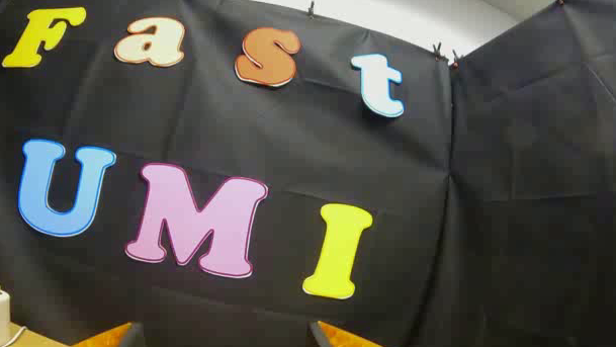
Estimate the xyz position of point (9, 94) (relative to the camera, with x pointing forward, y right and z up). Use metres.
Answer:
(0.784, -1.014, 0.358)

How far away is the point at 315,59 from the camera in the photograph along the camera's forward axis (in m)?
1.075

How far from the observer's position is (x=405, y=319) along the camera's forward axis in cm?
90.3

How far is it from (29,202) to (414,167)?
1209mm

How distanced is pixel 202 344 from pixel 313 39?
1167 mm

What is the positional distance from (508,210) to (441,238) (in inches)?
9.80

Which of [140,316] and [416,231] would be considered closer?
[140,316]

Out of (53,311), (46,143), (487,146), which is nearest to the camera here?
(53,311)

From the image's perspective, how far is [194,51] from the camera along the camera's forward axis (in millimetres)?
972

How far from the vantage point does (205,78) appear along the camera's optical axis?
3.136ft

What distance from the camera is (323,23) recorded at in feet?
3.735

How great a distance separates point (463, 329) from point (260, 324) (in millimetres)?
623

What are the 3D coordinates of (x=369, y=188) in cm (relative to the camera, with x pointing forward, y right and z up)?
(98.5, 18.7, -4.9)

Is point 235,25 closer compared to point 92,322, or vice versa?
point 92,322

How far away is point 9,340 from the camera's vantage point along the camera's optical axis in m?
0.466

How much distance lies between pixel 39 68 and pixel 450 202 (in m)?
1.520

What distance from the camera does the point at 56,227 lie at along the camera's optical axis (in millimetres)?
730

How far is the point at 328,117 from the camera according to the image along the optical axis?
1019 millimetres

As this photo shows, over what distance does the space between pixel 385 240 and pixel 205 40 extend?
0.924 meters

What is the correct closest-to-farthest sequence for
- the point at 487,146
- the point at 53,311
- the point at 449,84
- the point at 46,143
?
the point at 53,311
the point at 46,143
the point at 487,146
the point at 449,84

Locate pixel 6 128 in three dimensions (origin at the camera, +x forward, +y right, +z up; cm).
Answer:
(75.5, -97.6, 20.1)

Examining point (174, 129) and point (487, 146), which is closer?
point (174, 129)

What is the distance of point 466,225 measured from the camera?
979 mm
